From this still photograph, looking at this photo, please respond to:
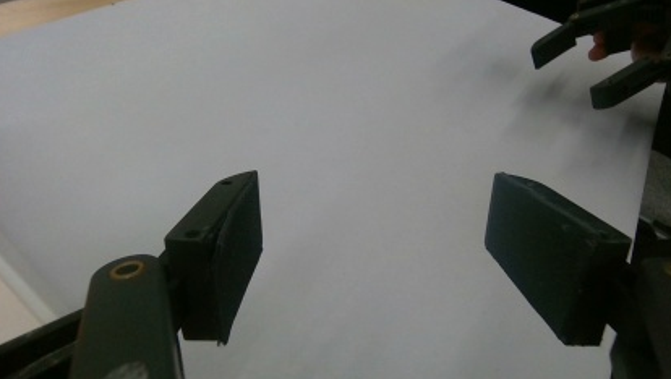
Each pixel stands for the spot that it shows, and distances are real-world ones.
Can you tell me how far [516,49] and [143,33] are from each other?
396mm

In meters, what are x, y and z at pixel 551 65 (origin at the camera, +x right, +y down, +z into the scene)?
(0.241, -0.138, 0.387)

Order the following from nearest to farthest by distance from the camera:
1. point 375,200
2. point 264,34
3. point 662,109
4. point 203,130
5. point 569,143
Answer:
point 375,200
point 203,130
point 569,143
point 264,34
point 662,109

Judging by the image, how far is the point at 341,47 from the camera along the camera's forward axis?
35.8cm

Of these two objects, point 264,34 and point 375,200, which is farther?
point 264,34

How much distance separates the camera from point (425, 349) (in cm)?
18.5

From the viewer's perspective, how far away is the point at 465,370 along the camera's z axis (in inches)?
7.11

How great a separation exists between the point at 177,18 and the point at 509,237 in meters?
0.379

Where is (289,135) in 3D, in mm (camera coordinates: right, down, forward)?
(-35, -42, 271)

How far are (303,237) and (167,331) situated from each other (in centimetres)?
16.4

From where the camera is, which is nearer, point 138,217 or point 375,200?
point 138,217

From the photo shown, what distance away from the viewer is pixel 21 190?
215 millimetres

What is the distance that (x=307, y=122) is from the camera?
0.282m

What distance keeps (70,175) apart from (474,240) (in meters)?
0.265

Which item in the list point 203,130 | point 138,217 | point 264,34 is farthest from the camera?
point 264,34

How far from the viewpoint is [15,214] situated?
0.671ft

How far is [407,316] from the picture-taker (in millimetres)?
195

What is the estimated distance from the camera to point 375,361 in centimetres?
17.8

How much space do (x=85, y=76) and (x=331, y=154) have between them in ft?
0.688

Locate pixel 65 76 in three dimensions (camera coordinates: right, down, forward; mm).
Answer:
(-215, -90, 280)

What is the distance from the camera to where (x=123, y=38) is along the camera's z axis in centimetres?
32.2

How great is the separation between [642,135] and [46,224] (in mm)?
483

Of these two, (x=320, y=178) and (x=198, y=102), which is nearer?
(x=320, y=178)
